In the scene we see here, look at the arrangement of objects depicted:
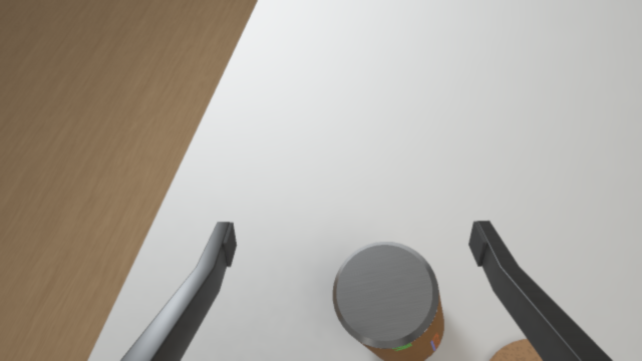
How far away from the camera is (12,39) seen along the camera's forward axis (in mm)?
2273

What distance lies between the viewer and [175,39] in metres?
1.842

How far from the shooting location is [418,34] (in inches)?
21.43

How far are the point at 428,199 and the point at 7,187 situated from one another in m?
1.847

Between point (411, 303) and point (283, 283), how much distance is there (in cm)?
18.3

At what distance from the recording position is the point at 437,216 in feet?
1.371

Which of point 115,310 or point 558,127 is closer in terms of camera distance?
point 558,127

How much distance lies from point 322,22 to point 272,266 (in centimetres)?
36.5

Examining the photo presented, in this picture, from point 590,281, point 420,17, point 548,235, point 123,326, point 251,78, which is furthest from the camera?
point 251,78

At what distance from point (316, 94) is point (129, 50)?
5.498 ft

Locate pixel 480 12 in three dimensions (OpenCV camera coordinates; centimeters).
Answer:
(20.3, -21.3, 53.2)

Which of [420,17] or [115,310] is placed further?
[420,17]

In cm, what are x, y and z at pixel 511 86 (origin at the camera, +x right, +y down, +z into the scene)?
(21.2, -10.4, 46.7)

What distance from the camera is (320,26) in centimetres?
60.7

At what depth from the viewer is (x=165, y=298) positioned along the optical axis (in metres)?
0.461

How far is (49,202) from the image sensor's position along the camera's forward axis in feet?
5.127

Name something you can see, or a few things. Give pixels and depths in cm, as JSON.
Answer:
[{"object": "can", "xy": [390, 302], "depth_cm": 28.2}]

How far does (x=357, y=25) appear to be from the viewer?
0.585m
